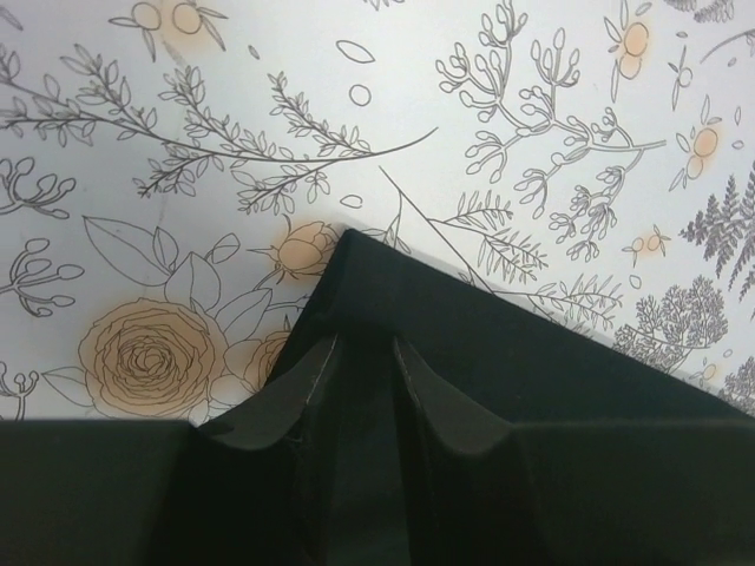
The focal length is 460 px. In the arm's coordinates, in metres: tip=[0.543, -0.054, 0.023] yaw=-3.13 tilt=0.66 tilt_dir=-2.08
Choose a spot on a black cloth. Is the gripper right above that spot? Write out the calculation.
Black cloth: at (531, 370)
Where the gripper would land: (361, 340)
Error right in the image ≈ 0.074 m
Error up in the image ≈ -0.026 m
Image right, in the arm's axes = (cos(yaw), sin(yaw)) = (cos(-3.13), sin(-3.13)) = (-1.000, -0.012)
Image up, in the arm's axes = (-sin(yaw), cos(yaw)) = (0.012, -1.000)
Move = error right × image right + error up × image up = 0.074 × (-1.000, -0.012) + (-0.026) × (0.012, -1.000) = (-0.074, 0.025) m
Target = tip + move = (0.543, -0.054) + (-0.074, 0.025) = (0.469, -0.029) m
Length of the move = √((-0.074)² + 0.025²) = 0.078 m
Lined up (within 0.02 m)? 0.078 ≥ 0.02, so no
